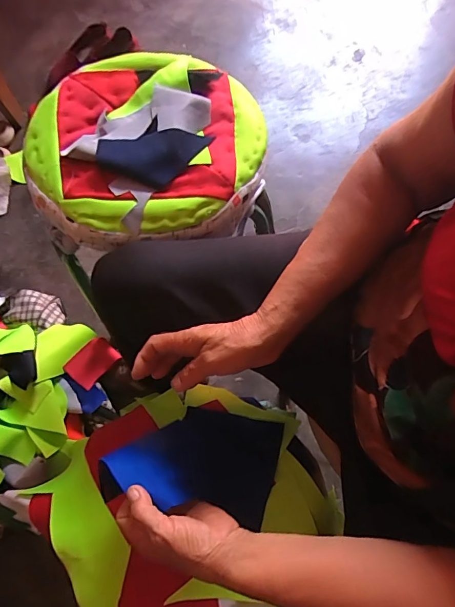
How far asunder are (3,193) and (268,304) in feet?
3.04

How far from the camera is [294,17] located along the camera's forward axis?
1.27m

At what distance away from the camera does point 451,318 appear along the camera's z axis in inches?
10.51

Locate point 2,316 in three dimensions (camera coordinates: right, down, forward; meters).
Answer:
(-0.467, 0.030, 0.873)

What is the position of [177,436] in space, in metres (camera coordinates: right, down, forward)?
(-0.056, 0.150, 0.455)

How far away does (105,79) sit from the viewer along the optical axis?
0.56m

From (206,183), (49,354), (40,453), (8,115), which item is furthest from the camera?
(8,115)

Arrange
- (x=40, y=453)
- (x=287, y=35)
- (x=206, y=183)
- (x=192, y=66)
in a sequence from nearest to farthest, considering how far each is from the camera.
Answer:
(x=206, y=183), (x=192, y=66), (x=40, y=453), (x=287, y=35)

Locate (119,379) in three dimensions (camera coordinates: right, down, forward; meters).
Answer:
(-0.215, 0.153, 0.817)

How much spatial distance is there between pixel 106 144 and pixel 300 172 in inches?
25.61

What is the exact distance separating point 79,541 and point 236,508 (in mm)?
180

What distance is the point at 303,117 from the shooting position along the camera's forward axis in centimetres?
111.9

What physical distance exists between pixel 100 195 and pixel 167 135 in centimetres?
10.5

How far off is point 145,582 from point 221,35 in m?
1.42

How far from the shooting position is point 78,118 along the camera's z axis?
1.775 ft

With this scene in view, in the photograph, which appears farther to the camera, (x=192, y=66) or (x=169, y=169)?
(x=192, y=66)

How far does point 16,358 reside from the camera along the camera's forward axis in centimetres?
73.7

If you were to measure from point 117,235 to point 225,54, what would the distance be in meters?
1.03

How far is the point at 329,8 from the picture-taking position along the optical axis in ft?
4.26

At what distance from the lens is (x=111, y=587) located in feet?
1.44

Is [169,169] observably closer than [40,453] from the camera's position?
Yes

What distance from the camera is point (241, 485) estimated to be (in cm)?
46.9

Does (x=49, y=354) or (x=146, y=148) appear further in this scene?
(x=49, y=354)
